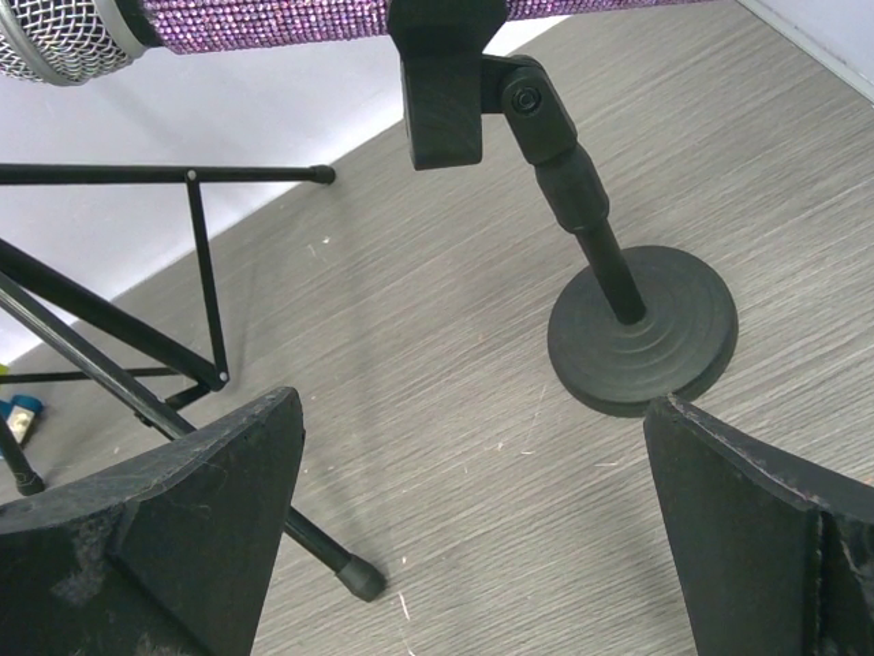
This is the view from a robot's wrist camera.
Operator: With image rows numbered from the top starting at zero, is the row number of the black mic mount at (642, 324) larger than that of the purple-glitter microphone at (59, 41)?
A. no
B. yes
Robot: B.
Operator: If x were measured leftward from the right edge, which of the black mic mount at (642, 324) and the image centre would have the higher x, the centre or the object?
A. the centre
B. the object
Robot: A.
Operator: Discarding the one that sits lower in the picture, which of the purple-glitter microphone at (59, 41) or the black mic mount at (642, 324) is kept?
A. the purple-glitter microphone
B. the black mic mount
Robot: A.
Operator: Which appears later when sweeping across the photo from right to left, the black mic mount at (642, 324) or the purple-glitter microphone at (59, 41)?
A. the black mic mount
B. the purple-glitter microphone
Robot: B.
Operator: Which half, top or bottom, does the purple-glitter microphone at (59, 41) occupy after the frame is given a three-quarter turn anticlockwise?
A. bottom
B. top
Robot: B.
